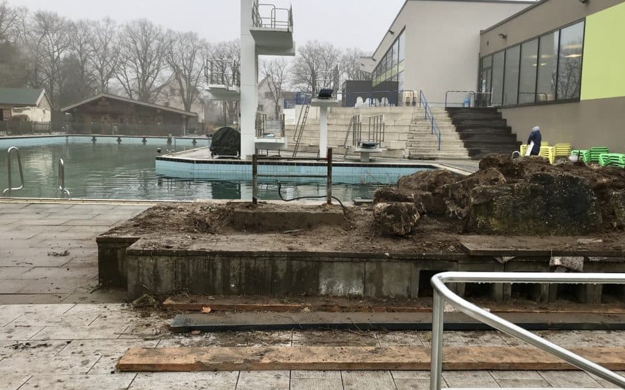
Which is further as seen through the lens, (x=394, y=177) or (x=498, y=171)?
(x=394, y=177)

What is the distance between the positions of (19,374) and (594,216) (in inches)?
215

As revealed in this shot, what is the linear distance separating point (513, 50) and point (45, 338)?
23.9 metres

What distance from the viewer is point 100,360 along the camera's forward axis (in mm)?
3193

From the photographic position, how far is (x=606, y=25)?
15.2 metres

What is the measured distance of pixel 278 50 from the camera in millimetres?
20416

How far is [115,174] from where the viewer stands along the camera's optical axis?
18934mm

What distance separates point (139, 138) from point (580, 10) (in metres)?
41.8

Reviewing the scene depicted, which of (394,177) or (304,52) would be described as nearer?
(394,177)

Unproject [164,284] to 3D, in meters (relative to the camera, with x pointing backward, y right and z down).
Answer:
(-4.39, -1.40, 0.84)

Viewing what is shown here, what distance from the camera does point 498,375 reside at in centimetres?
302

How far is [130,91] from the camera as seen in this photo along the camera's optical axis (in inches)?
2900

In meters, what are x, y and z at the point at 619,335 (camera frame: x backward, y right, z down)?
(-3.74, 2.57, 1.18)

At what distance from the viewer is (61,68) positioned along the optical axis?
69070 millimetres

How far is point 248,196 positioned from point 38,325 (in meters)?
11.1

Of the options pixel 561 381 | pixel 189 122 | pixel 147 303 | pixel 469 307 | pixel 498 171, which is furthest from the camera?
pixel 189 122

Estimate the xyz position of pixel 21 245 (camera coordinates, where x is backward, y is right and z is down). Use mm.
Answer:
(-6144, -3802, 652)

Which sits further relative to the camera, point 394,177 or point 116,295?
point 394,177

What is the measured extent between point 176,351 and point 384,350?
4.84 feet

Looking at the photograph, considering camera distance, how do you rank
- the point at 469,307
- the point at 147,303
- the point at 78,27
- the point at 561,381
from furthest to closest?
the point at 78,27 > the point at 147,303 > the point at 561,381 > the point at 469,307

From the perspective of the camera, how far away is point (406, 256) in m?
4.29

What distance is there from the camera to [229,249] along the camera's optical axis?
434 centimetres

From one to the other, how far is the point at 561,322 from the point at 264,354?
101 inches
